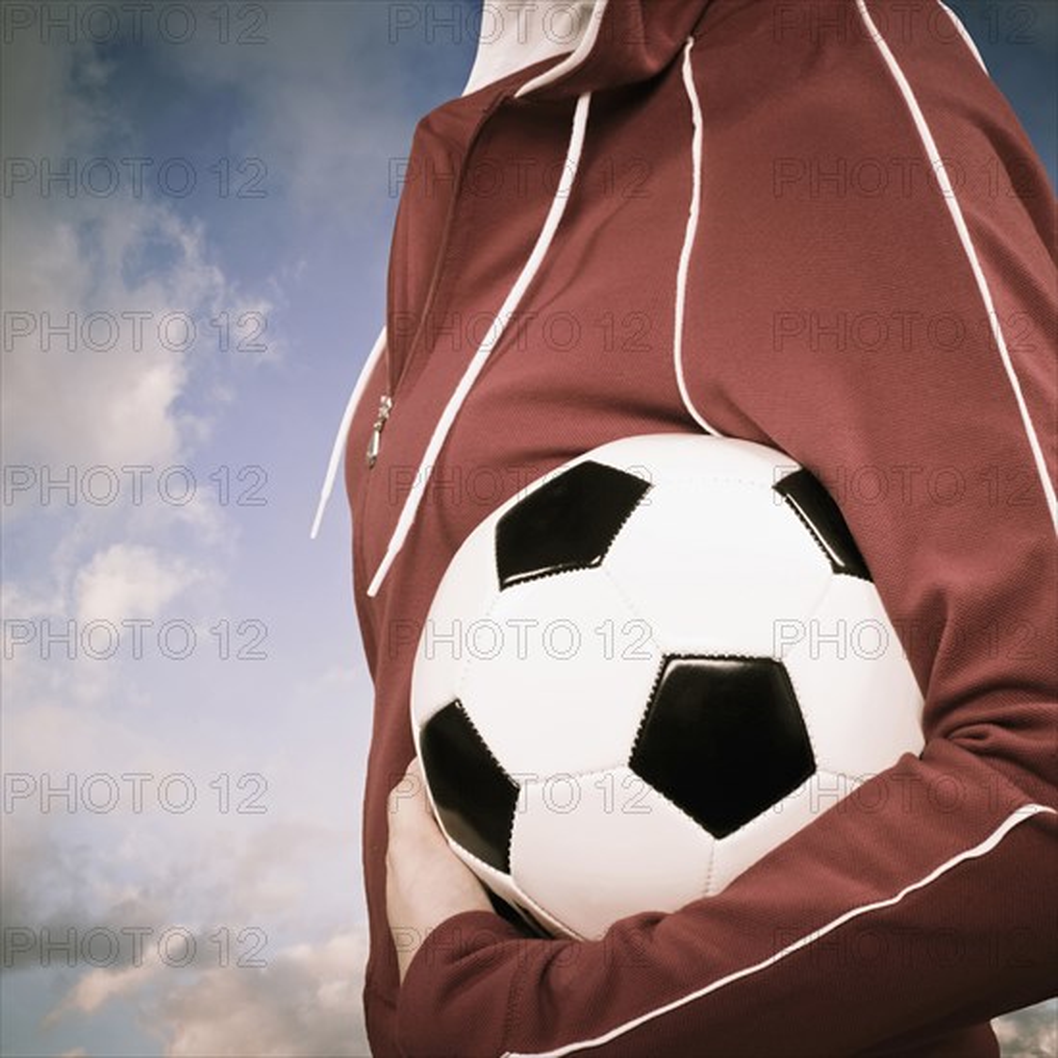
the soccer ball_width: 19.9 cm.
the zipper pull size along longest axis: 3.8 cm.
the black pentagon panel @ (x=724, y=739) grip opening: 6.9 cm.
